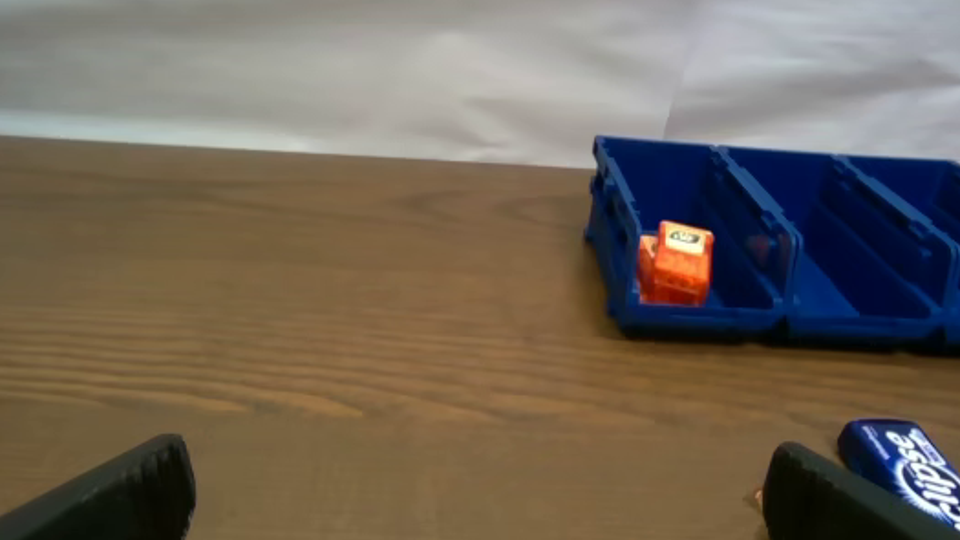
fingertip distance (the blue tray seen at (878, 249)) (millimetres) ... 434
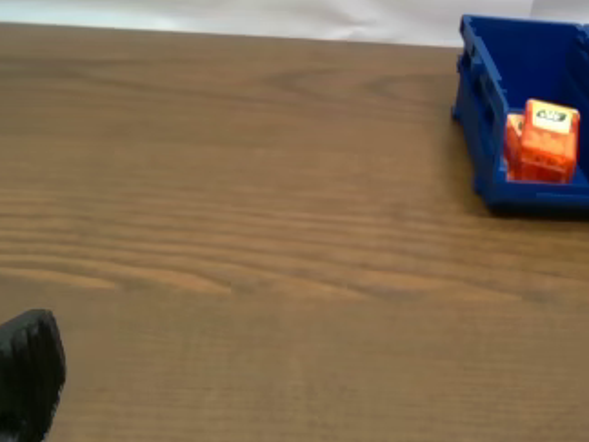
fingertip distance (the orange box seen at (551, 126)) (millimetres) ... 339
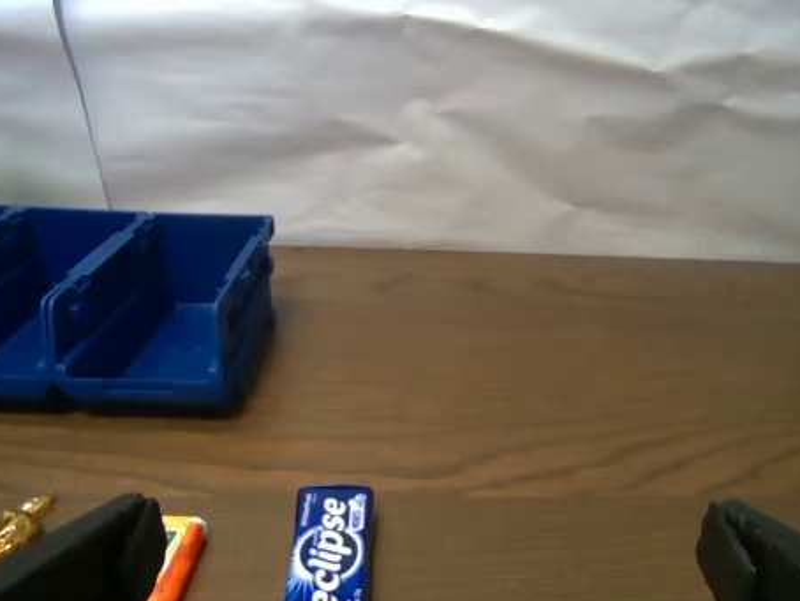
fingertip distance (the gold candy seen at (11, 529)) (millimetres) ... 277
